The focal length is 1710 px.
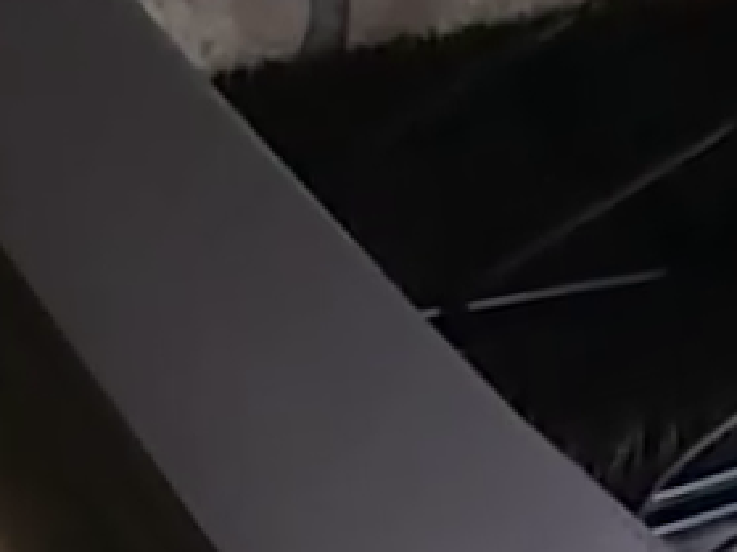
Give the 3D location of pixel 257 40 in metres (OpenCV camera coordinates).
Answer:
(-0.086, -0.182, 1.337)

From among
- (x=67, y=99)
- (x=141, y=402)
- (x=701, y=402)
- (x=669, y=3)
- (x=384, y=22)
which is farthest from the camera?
(x=384, y=22)

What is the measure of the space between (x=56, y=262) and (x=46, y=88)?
0.136m

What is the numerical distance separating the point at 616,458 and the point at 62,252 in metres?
0.347

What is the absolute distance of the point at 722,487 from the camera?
1047 mm

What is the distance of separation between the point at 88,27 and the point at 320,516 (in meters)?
0.379

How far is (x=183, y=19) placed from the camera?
1.288 meters

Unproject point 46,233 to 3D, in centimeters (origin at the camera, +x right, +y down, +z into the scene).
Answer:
(-15.2, -2.0, 80.8)

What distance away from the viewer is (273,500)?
68.6 cm

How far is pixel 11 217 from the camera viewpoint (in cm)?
81.1

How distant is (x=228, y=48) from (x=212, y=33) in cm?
2.0

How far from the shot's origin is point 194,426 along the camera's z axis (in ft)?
2.358

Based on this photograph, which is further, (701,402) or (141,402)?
(701,402)

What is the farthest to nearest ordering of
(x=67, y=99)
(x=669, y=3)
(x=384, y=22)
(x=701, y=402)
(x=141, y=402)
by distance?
(x=384, y=22) > (x=669, y=3) > (x=701, y=402) > (x=67, y=99) > (x=141, y=402)

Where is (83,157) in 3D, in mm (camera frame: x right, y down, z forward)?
(-144, -60, 865)

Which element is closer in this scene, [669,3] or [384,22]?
[669,3]

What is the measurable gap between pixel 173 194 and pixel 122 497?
0.214 metres

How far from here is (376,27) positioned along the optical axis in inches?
54.85

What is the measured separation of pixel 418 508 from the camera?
69.3 cm

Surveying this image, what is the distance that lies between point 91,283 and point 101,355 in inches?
2.12

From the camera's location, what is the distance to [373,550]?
25.98 inches

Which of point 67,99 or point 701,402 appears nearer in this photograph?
point 67,99

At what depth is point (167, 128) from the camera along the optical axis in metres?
0.916
